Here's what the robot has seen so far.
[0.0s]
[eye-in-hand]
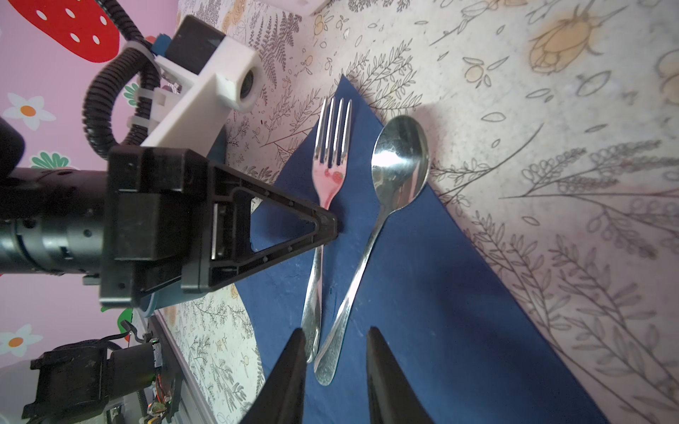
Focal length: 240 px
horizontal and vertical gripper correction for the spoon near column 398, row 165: Right: 3.4 cm / up: 5.0 cm.
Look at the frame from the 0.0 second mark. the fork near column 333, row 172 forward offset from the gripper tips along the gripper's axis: 9.7 cm.
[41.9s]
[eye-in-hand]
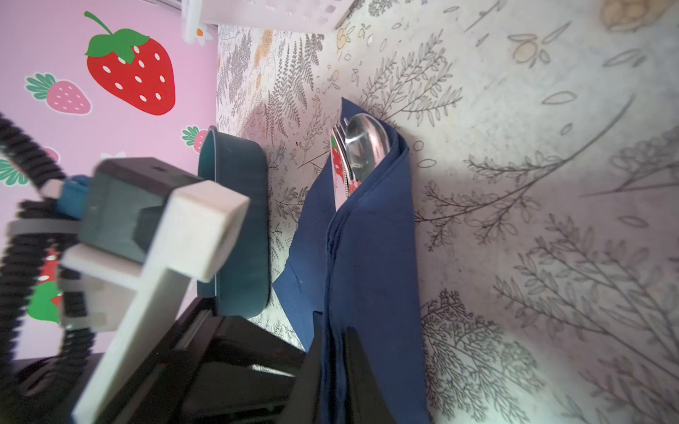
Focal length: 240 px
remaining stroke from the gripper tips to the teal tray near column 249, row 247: 17.2 cm.
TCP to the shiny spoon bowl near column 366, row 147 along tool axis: 9.0 cm.
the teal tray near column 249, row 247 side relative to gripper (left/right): Left.
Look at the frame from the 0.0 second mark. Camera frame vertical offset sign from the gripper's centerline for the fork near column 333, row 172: Up.
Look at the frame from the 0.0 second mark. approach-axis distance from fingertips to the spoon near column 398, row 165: 5.8 cm.
